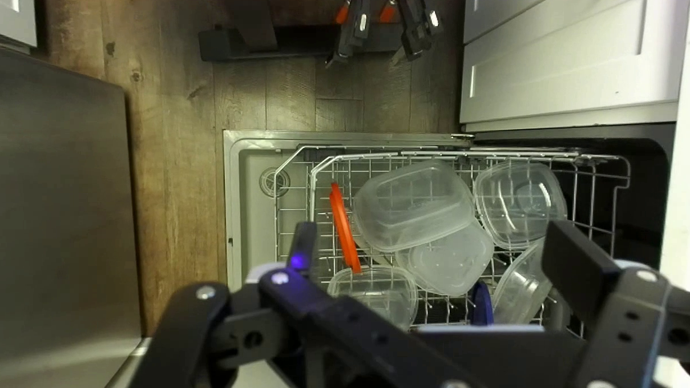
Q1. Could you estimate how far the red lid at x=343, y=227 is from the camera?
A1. 64.4 centimetres

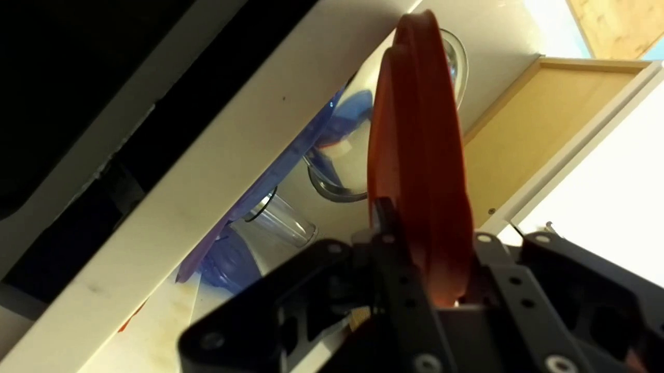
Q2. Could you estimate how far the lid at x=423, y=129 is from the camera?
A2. 12.9 centimetres

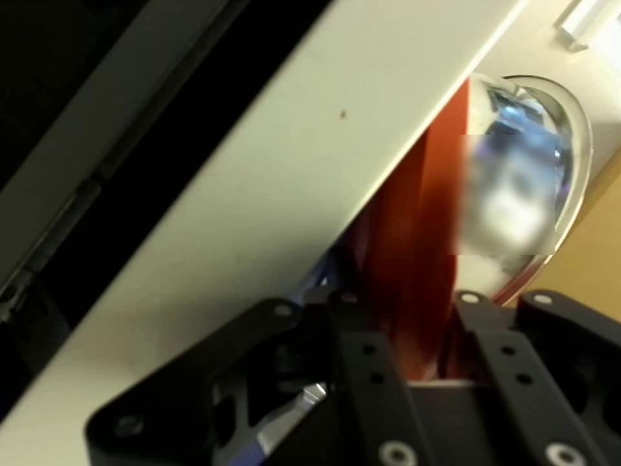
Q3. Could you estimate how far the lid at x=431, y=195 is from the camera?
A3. 13.0 centimetres

